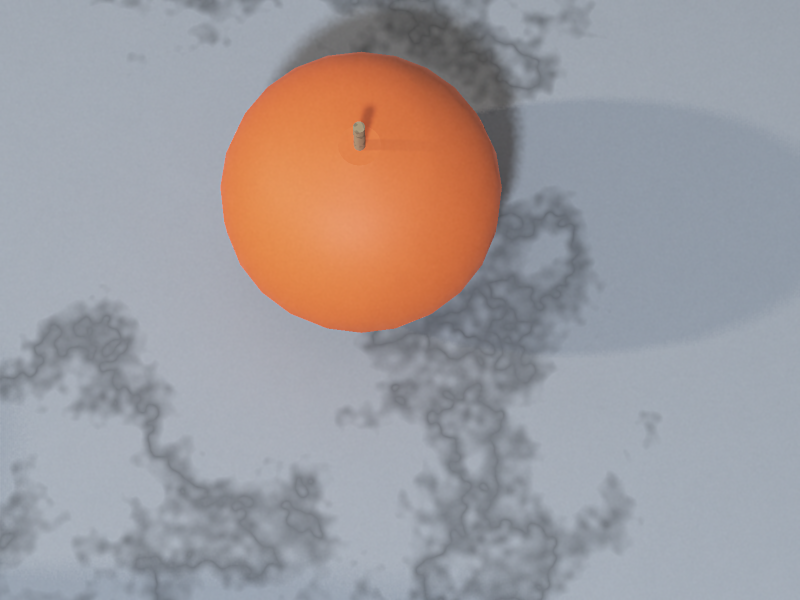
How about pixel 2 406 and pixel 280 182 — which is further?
pixel 2 406

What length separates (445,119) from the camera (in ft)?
1.24

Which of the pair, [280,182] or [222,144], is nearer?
[280,182]

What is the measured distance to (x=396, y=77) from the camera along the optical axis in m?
0.38

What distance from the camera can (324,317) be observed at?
38.6 centimetres

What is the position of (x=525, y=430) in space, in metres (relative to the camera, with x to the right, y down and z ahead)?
(0.030, 0.031, 0.413)

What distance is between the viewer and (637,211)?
42.9 cm

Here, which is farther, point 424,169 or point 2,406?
point 2,406

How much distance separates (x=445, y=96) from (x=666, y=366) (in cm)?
8.8

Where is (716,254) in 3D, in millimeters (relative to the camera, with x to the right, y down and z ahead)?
(77, -11, 426)

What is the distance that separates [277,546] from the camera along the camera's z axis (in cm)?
40.5

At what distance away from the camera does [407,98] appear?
0.38 metres

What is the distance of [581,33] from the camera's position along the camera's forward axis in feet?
1.45

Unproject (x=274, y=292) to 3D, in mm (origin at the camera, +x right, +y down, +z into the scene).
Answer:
(-28, -2, 387)

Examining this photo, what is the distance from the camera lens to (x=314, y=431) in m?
0.41

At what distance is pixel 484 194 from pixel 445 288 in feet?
0.07

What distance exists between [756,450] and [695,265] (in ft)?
0.15

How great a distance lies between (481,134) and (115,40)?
0.11 m

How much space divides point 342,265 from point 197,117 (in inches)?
3.25

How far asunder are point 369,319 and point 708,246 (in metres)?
0.09

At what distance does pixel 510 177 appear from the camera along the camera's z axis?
431 mm
